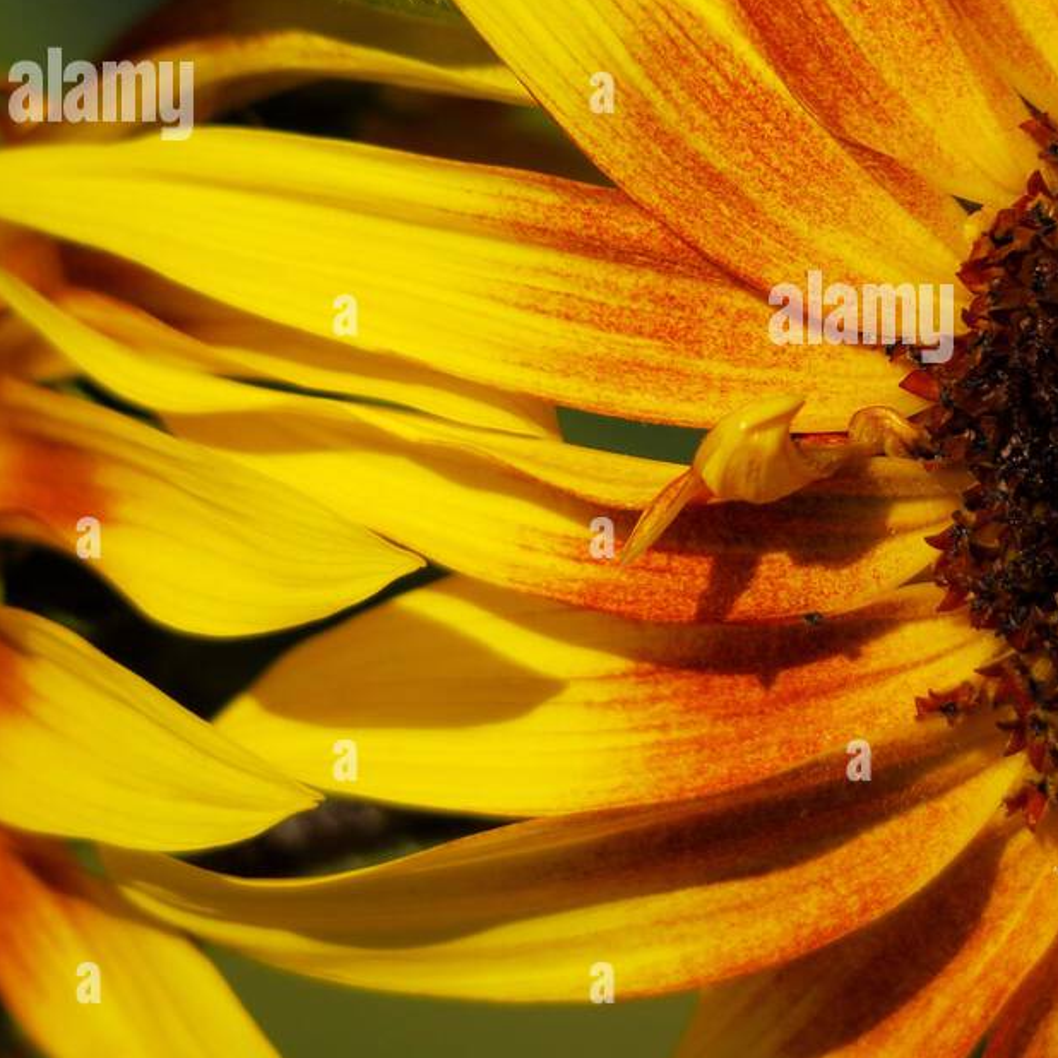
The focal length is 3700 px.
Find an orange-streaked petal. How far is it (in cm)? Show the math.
Position in the image: (615, 882)
Endpoints: (148, 909), (1002, 808)
Size in the image = sqrt((1002 - 148)^2 + (909 - 808)^2) = 860 px
Physical size ≈ 5.7 cm
Depth = focal length * physical size / size in the image = 3700 * 5.7 / 860 = 24.5 cm
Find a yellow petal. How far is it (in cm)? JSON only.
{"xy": [422, 262], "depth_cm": 24.2}
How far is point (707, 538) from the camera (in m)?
0.246
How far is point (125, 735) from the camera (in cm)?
24.5
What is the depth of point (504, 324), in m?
0.242
